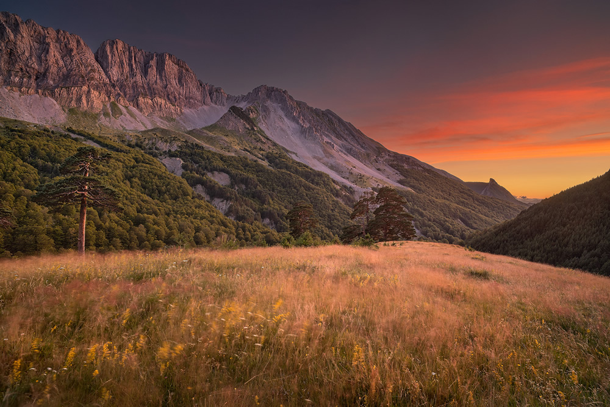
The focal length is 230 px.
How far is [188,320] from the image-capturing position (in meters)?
3.88

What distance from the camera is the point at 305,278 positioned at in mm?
7371

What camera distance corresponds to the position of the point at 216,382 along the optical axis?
2.71 metres

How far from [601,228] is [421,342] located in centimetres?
5331

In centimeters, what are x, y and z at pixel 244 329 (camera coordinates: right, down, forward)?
(-99, 204, 377)

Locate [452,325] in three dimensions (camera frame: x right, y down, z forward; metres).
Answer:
(2.87, 2.38, 4.52)

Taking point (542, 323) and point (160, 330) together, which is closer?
point (160, 330)

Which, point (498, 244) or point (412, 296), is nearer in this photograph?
point (412, 296)

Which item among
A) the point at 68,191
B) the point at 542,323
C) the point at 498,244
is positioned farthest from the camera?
the point at 498,244

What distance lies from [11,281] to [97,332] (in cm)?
347

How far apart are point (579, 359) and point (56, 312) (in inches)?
338

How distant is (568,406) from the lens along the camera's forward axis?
2670 millimetres

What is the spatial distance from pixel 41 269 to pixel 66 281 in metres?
1.99

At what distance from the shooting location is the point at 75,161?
19188 mm

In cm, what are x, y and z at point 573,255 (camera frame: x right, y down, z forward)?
(4192, 816, 3628)

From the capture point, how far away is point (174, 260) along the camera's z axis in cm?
934

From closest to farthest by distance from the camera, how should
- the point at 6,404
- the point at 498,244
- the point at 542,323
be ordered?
1. the point at 6,404
2. the point at 542,323
3. the point at 498,244

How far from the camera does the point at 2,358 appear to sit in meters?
2.73

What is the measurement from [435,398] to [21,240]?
3526 inches

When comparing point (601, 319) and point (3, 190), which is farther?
point (3, 190)

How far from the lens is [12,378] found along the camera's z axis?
2.45 meters

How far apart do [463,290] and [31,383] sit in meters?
9.29

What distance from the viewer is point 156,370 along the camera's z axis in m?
2.82
